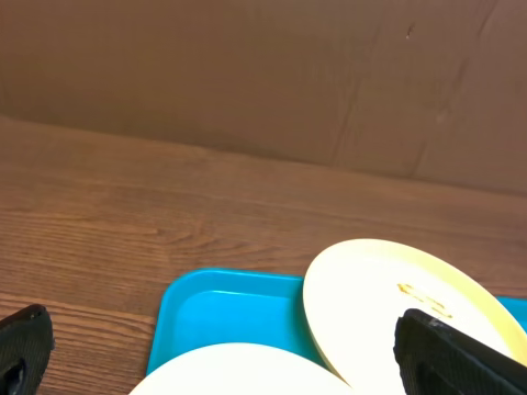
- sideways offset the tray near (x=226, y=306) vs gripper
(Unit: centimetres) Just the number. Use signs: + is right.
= 0.2
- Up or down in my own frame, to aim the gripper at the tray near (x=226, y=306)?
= down
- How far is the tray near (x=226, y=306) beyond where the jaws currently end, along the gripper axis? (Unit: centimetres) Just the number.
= 17.0
